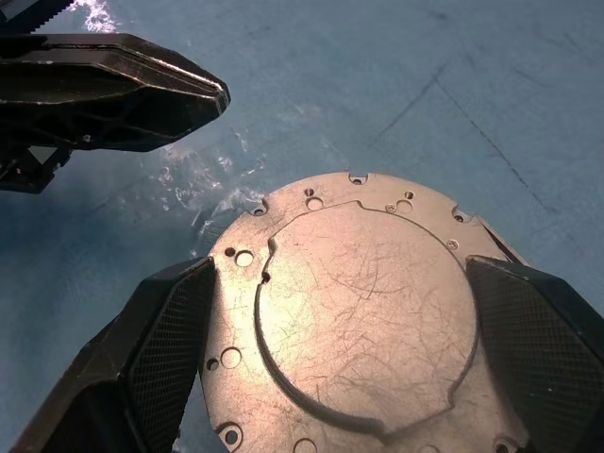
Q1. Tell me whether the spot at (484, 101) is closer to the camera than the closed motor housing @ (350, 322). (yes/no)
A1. no

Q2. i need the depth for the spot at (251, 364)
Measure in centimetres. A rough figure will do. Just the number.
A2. 9

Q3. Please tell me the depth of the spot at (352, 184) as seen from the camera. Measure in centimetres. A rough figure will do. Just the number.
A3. 11

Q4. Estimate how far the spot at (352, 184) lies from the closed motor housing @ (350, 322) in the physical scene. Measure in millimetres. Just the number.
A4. 44

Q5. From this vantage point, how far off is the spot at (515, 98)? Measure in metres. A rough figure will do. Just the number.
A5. 0.20

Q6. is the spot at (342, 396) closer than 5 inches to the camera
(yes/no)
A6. yes

